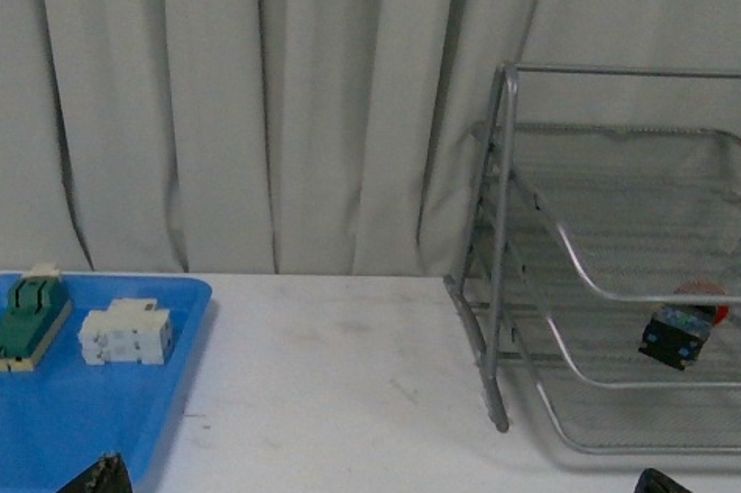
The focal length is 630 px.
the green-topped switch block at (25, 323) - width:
5.3cm.
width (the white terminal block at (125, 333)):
8.4cm.
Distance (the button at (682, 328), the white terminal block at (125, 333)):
47.5cm.
